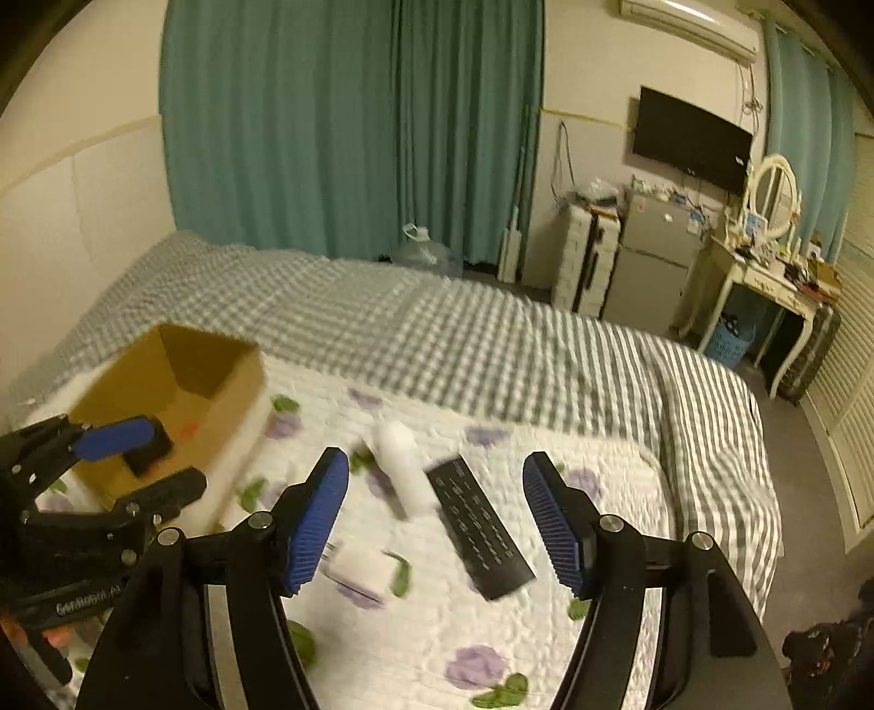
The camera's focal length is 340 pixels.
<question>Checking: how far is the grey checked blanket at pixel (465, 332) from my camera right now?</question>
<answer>448 millimetres or so.</answer>
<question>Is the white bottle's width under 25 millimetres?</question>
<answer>No</answer>
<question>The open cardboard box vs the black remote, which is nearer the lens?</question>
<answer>That's the black remote.</answer>
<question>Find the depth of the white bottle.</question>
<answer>I'd estimate 298 millimetres.</answer>
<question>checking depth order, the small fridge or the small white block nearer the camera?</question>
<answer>Closer: the small white block</answer>
